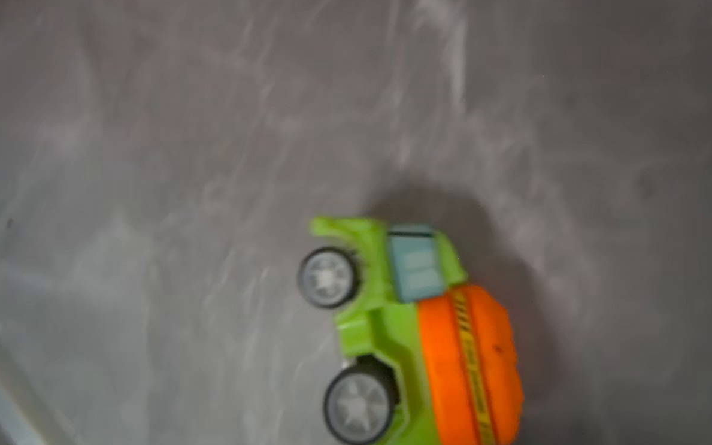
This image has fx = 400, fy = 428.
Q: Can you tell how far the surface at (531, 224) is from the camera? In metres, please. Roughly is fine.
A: I'd say 0.09 m.
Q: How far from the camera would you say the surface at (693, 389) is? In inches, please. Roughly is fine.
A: It's 3 in away.
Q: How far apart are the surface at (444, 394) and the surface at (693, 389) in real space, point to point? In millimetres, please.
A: Looks like 56 mm.
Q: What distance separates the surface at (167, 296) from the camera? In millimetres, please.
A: Close to 128 mm.
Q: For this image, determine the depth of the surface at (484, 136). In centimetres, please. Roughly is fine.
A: I'd say 9 cm.
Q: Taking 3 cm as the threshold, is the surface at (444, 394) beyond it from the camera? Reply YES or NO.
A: YES
